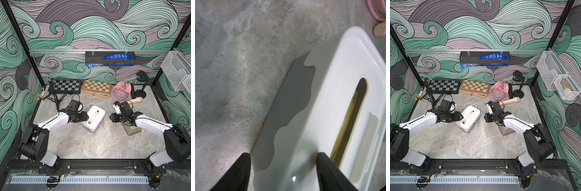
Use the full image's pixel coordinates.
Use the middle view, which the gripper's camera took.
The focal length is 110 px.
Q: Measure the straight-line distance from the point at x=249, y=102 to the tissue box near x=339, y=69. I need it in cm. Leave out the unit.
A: 11.3
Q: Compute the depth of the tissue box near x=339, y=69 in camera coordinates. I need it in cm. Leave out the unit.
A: 10.7
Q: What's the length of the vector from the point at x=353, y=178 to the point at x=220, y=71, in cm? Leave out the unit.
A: 19.6
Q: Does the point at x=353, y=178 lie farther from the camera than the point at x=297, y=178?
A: Yes.
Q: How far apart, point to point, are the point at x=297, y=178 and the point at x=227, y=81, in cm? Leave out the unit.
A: 12.2
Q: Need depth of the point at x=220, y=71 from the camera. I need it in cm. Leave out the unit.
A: 12.4
